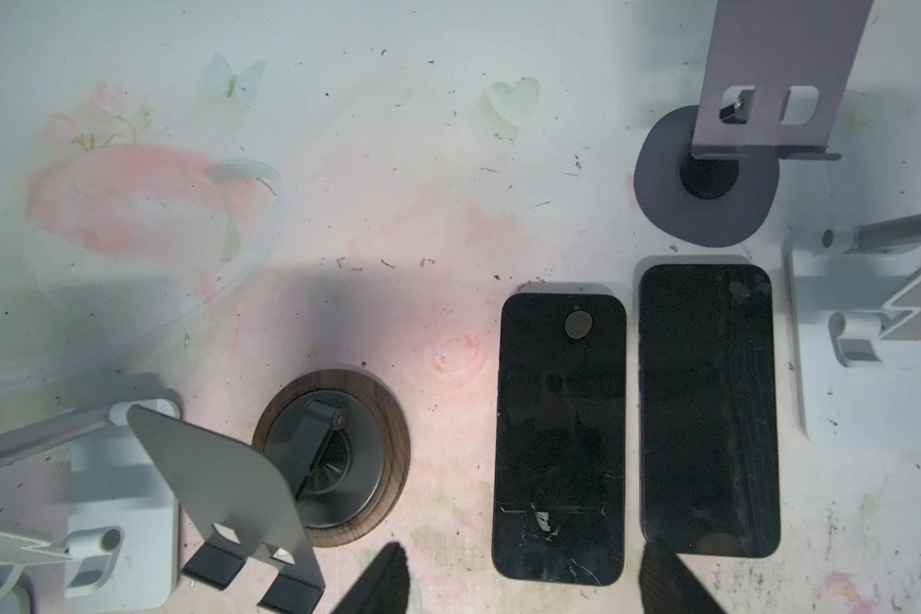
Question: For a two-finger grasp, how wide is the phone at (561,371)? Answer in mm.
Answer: around 72 millimetres

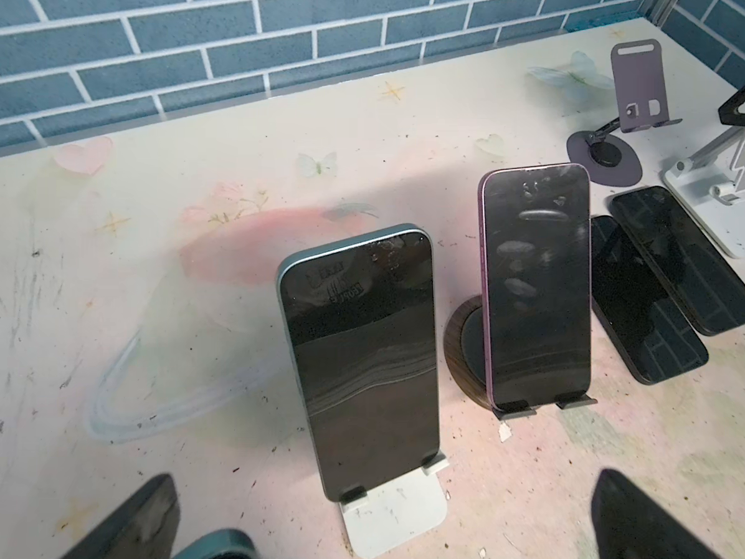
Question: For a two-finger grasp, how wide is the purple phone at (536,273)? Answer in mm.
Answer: around 70 millimetres

